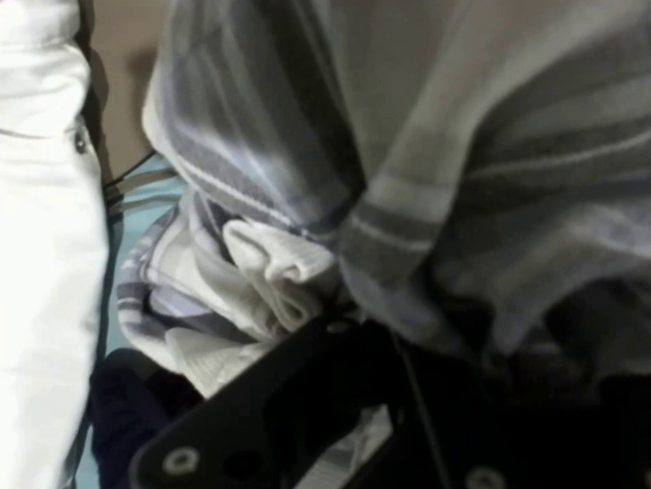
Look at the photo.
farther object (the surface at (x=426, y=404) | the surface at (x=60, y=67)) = surface at (x=60, y=67)
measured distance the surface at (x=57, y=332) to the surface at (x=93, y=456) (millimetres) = 69
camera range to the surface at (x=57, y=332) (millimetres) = 268
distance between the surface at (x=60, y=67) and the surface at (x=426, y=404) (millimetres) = 226
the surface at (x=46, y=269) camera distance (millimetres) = 261
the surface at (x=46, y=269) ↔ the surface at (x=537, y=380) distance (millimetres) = 245
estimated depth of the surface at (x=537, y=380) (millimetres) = 90
